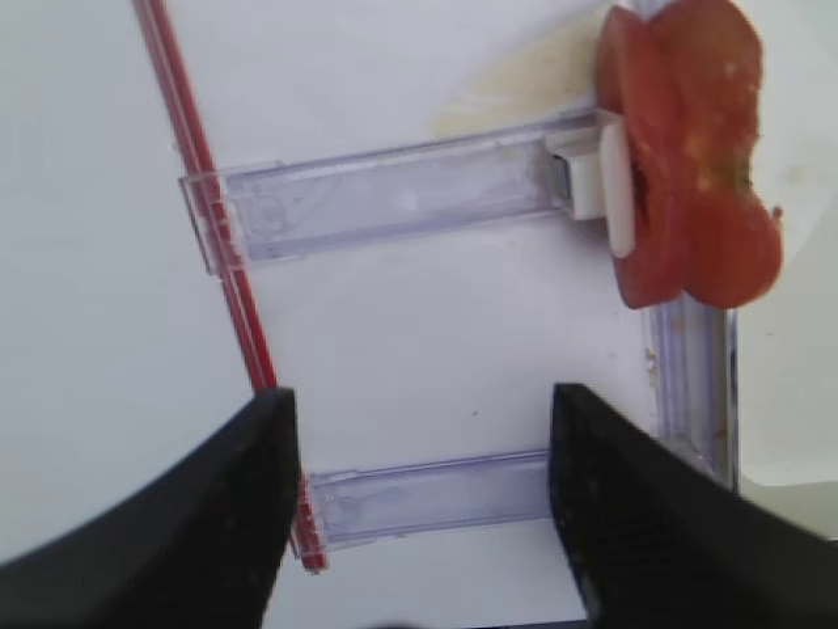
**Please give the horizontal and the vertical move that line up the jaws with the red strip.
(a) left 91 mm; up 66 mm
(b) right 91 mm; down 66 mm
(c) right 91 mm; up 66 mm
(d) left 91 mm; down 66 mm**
(a)

